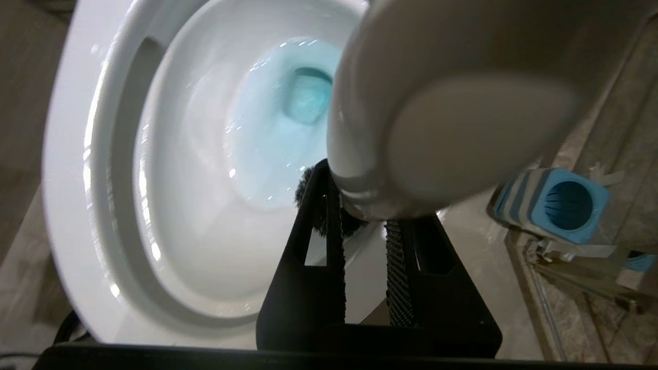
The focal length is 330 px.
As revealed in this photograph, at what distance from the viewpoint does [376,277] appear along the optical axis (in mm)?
289

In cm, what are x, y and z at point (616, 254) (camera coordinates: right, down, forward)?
(41.8, 10.2, 48.2)

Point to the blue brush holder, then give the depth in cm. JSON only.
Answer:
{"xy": [560, 205], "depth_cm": 54.0}

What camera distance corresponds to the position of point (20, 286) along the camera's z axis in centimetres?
70.6

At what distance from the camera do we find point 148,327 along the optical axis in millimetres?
293

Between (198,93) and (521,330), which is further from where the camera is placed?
(521,330)

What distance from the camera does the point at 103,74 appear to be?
0.288 metres

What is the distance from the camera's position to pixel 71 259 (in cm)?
28.9

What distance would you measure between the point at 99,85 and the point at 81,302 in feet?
0.631

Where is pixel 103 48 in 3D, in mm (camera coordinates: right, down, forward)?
(-199, -119, 287)

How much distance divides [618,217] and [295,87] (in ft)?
2.264

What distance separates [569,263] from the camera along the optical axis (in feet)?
1.835

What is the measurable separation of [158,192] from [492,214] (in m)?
0.625

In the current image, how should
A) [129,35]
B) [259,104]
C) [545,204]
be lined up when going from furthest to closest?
[545,204] > [259,104] > [129,35]

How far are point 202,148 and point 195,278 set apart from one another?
0.157m

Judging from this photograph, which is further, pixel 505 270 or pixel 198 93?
pixel 505 270

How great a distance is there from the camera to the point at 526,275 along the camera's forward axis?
2.191ft

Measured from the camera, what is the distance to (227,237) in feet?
1.324
